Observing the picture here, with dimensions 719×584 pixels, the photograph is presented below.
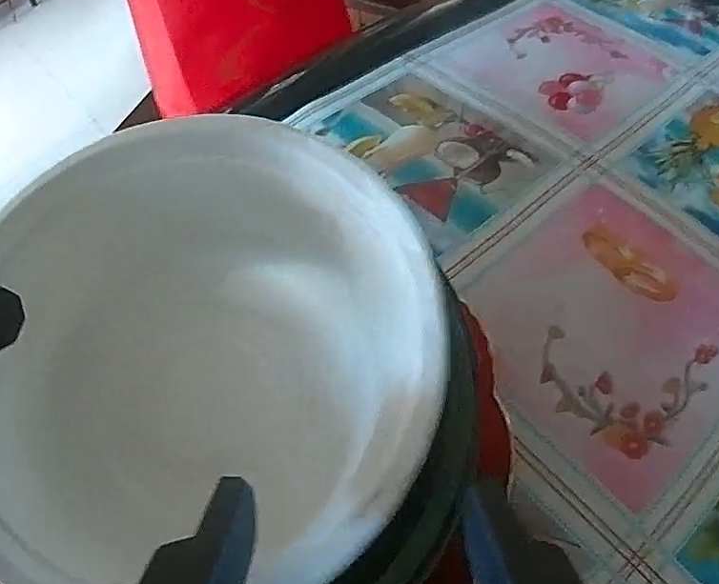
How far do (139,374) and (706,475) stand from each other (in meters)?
0.218

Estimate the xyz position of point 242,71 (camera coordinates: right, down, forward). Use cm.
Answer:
(-13.4, -25.7, 64.2)

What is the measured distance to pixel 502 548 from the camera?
85 mm

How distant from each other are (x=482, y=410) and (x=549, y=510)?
0.205ft

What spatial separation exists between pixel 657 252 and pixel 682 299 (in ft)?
0.093

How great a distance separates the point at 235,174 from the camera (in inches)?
6.90

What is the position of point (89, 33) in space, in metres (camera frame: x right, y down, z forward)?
(-1.097, -1.080, 2.069)

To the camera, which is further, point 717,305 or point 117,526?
point 717,305

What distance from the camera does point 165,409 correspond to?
0.589 feet

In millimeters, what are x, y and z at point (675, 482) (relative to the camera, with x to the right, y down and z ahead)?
(126, 73, 201)

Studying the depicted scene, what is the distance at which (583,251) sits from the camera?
0.881 ft

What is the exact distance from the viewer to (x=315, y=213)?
0.563ft

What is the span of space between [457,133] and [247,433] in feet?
0.720

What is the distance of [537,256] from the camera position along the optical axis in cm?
27.0

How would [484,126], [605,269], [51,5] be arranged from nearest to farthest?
[605,269]
[484,126]
[51,5]

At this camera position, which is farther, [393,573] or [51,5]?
[51,5]

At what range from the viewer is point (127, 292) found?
0.186m

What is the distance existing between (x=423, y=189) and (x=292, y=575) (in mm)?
225

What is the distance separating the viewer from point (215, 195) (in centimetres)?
18.0

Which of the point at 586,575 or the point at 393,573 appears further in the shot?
the point at 586,575

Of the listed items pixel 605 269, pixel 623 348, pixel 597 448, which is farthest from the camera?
pixel 605 269

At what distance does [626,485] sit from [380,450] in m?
0.129

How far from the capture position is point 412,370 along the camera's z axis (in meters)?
0.137
